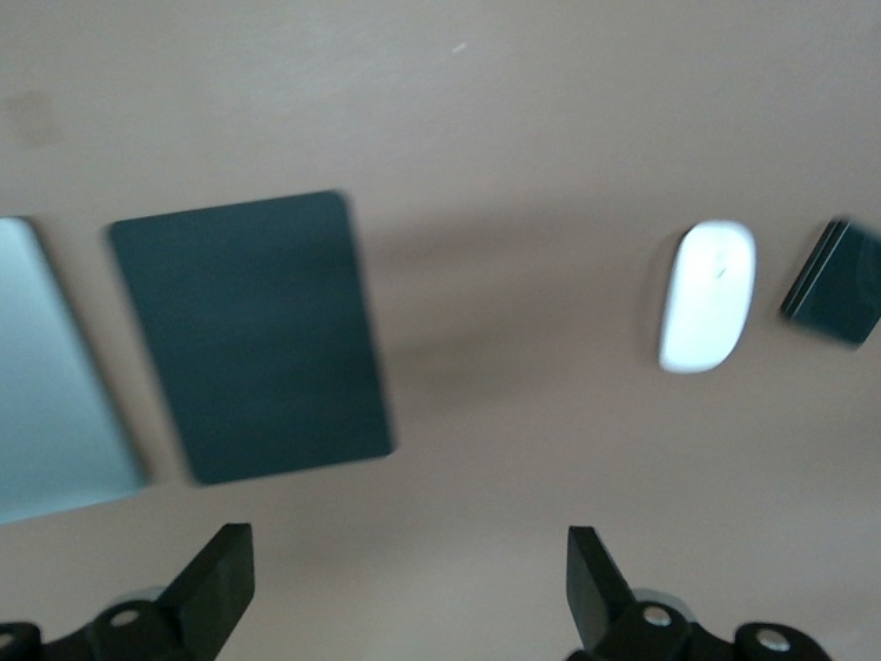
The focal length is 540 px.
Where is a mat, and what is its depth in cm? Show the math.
Pixel: (247, 336)
Opposite edges: (225, 205), (277, 474)
Apparent span = √((277 − 225)² + (474 − 205)²) = 274 px
True span ≈ 20.7 cm
Depth = focal length × true span / apparent span = 540 × 20.7 / 274 = 40.8 cm
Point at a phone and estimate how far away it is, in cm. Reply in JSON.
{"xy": [837, 284], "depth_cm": 41.0}
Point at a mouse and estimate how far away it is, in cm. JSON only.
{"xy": [708, 298], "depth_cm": 39.3}
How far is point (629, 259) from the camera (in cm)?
39.6
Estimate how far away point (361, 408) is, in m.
0.410
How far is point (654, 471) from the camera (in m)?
0.461
